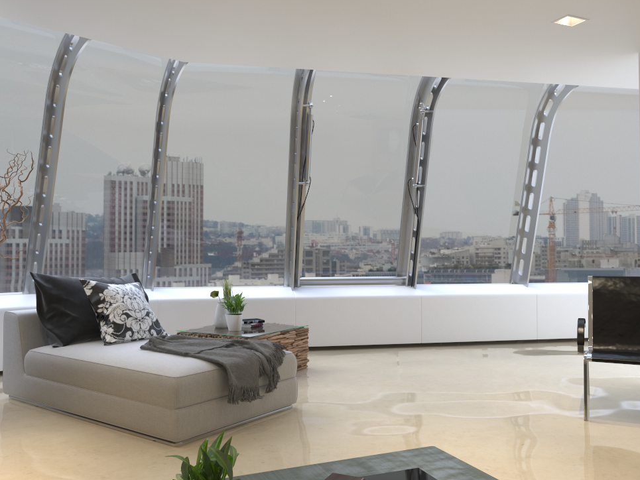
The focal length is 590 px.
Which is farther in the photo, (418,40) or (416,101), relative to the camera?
(416,101)

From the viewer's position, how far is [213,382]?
367 centimetres

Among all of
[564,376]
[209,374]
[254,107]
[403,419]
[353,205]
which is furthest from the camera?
[353,205]

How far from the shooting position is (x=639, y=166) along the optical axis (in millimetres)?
7847

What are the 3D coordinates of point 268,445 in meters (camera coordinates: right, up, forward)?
(-0.30, -1.22, 3.51)

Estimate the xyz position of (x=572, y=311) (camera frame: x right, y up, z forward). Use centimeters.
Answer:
(323, -91, 753)

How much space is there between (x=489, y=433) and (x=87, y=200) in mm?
4655

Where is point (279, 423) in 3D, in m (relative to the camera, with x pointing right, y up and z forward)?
(-0.27, -1.23, 3.96)

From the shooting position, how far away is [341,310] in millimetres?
6937

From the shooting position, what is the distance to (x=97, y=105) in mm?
6042

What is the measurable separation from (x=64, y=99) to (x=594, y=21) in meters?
4.63

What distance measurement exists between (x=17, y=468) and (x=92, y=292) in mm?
1669

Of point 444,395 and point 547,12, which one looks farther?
point 444,395

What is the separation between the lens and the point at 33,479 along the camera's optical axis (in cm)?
298

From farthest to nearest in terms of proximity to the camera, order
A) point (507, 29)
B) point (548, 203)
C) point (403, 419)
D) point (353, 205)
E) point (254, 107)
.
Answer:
point (548, 203)
point (353, 205)
point (254, 107)
point (507, 29)
point (403, 419)

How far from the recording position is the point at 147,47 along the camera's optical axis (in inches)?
197

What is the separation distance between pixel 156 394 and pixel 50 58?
12.0 ft

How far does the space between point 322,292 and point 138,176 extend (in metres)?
2.49

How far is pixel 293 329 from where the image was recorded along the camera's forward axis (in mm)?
5698

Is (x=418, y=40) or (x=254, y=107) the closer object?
(x=418, y=40)

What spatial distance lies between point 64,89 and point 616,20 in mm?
4764

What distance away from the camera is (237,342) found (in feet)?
13.9

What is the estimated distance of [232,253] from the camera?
7.10 metres
